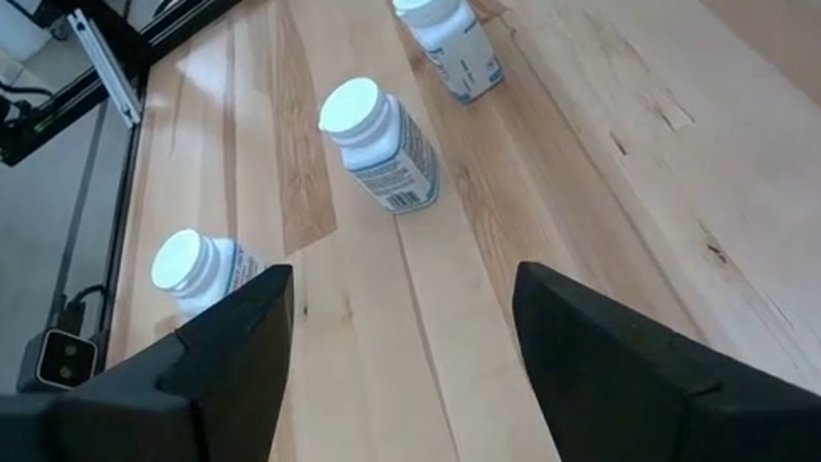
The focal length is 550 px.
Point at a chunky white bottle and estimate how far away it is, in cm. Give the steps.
Position in the image: (434, 9)
Opposite edges: (423, 48), (474, 14)
Apparent size = sqrt((474 - 423)^2 + (48 - 14)^2) = 61 px
Physical size: about 3.7 cm
Distance from the camera = focal length * physical size / apparent size = 550 * 3.7 / 61 = 33.4 cm
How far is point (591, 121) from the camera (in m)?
0.322
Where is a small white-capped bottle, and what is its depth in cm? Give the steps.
Position in the image: (205, 266)
Opposite edges: (165, 289), (235, 241)
Apparent size = sqrt((235 - 165)^2 + (289 - 241)^2) = 85 px
Physical size: about 5.2 cm
Distance from the camera = focal length * physical size / apparent size = 550 * 5.2 / 85 = 33.6 cm
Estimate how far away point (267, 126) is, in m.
0.506
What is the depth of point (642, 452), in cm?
6.6
